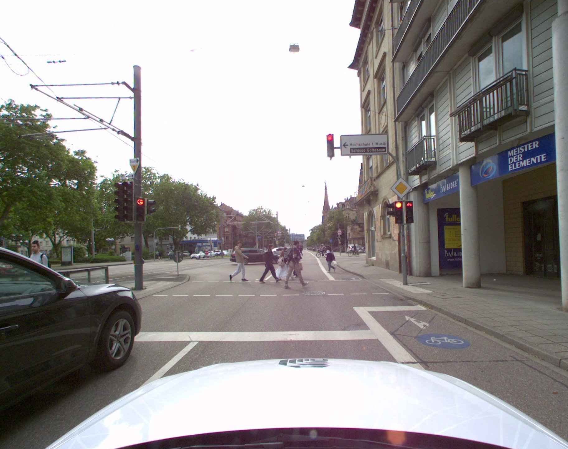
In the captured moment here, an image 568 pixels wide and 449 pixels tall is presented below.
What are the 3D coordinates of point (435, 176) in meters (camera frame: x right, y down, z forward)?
(5.95, -1.83, 11.59)

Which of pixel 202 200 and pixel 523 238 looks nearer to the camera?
pixel 523 238

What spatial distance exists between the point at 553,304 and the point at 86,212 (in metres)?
46.9

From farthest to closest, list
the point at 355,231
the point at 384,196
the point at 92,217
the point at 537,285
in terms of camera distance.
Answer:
the point at 355,231, the point at 92,217, the point at 384,196, the point at 537,285

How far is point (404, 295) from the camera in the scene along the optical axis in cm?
853

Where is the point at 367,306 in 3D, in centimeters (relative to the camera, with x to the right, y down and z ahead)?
(201, 196, 703)

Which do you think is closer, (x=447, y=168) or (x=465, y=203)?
(x=465, y=203)

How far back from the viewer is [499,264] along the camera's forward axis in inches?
500

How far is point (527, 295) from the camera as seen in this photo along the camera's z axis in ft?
24.1

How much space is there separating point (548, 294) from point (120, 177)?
43.9 ft

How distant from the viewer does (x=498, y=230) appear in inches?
505

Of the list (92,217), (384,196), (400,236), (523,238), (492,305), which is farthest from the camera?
(92,217)

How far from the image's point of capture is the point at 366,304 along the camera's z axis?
7.33m

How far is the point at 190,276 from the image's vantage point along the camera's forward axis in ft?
53.7

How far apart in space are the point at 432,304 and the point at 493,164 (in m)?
4.42

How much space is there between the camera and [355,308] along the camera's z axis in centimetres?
683

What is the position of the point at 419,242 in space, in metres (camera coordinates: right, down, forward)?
(6.00, 0.80, 12.96)

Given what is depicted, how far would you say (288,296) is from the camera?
8.91m

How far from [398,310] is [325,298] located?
2330 mm

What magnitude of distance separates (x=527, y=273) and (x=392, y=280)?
5.30 m

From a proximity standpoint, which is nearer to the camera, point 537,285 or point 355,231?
point 537,285

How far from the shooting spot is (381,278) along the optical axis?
509 inches

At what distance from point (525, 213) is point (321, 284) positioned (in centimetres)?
875
